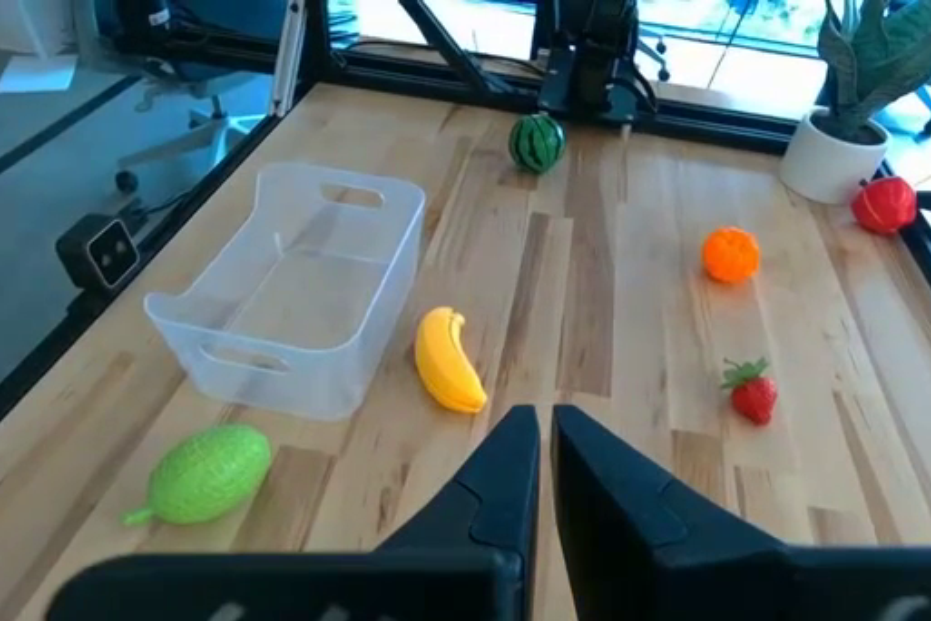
### Which vertical line of a 3x3 composition grid lies closer to the strawberry at x=755, y=389: right or left?
Right.

### Could the gripper sweep through the whole right half of the photo and hit the strawberry at x=755, y=389?
Yes.

